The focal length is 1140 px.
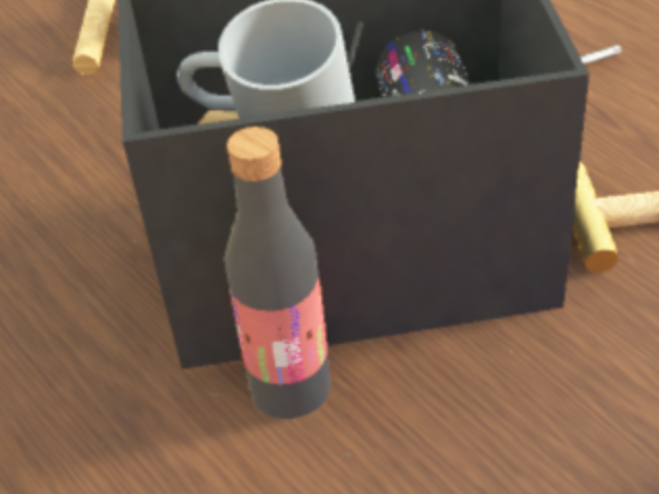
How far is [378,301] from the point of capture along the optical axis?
2.784 feet

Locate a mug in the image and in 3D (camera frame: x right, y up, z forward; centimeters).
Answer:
(276,57), at (-3.8, 13.7, 83.7)

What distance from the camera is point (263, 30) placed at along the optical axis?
0.813m

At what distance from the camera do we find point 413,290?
2.777 feet

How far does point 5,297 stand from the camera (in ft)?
3.081

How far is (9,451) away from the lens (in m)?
0.824

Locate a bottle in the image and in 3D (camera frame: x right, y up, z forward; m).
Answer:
[274,284], at (-0.035, -0.024, 0.731)

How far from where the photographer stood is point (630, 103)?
1.065 metres

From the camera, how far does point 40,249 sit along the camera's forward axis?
978mm

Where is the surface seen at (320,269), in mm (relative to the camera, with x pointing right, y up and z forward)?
(-7, -17, 817)

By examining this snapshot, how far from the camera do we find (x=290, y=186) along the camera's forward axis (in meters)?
0.761

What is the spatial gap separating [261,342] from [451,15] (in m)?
0.323

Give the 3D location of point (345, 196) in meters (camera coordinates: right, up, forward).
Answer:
(0.011, 0.034, 0.774)
